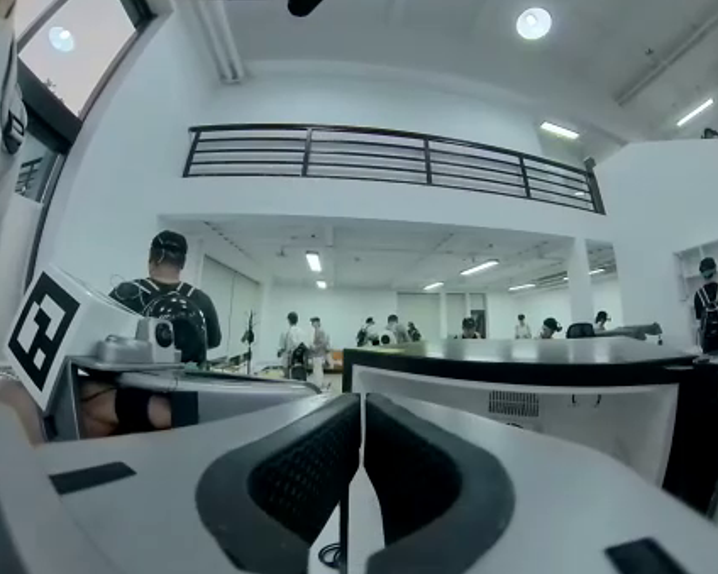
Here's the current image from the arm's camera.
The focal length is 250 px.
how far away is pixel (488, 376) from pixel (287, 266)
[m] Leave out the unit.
5.04
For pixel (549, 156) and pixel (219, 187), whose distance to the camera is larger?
pixel (549, 156)
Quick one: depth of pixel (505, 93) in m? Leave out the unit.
3.19
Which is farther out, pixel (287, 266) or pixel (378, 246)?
pixel (287, 266)
